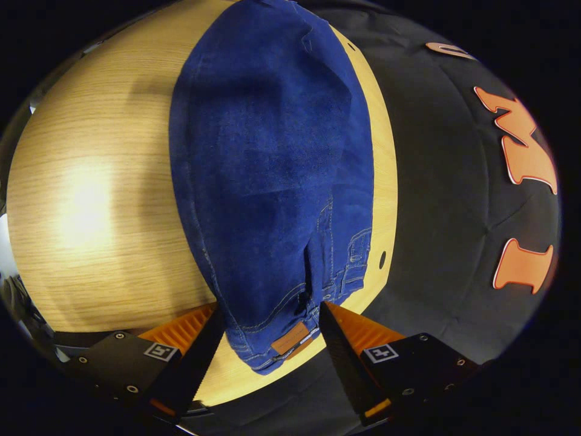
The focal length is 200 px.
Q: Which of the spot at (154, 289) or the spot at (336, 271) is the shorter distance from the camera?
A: spot at (154, 289)
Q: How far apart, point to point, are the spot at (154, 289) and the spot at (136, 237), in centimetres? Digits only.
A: 4.0
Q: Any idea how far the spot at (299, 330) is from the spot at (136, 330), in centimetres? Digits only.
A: 14.8
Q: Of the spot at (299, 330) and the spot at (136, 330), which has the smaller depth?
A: spot at (136, 330)
